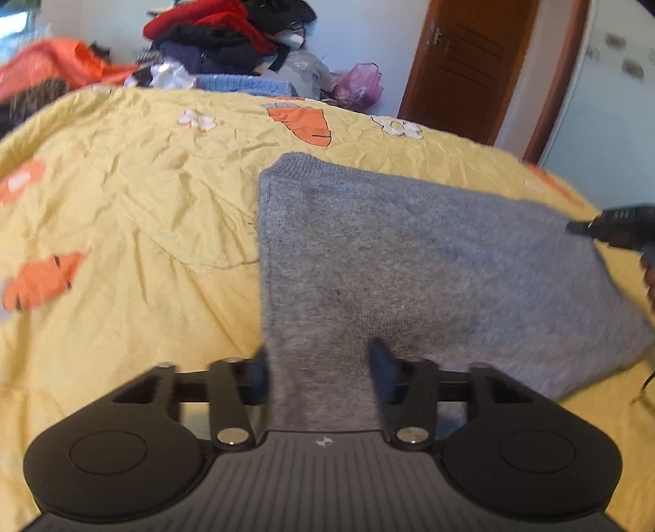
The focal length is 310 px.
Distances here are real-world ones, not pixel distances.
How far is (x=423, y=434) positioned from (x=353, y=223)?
0.17 meters

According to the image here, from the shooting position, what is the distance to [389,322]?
158mm

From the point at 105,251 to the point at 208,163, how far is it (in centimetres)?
14.7

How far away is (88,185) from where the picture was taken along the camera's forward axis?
8.63 inches

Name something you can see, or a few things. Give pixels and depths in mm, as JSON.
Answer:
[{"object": "brown door", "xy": [462, 61], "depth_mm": 1690}, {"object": "grey knit sweater", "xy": [409, 262], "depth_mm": 194}, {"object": "pink bag", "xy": [356, 82], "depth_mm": 1620}, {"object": "yellow bedspread", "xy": [122, 213], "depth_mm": 204}]

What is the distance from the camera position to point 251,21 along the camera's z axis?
1.14 metres

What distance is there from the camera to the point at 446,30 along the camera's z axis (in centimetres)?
151.8

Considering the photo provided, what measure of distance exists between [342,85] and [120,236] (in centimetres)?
187.6

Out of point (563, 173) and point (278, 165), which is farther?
point (563, 173)

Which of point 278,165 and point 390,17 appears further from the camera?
point 390,17

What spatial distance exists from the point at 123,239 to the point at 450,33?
94.52 inches

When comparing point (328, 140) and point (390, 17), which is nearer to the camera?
point (328, 140)

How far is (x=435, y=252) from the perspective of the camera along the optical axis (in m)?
0.21

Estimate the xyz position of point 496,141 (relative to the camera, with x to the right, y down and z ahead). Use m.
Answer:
(1.487, -1.125, 2.146)

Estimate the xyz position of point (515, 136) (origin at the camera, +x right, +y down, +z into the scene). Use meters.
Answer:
(1.543, -1.096, 1.923)

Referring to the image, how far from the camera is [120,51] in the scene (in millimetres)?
1479

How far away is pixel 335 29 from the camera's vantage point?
5.258 feet

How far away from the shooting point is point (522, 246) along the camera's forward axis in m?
0.26
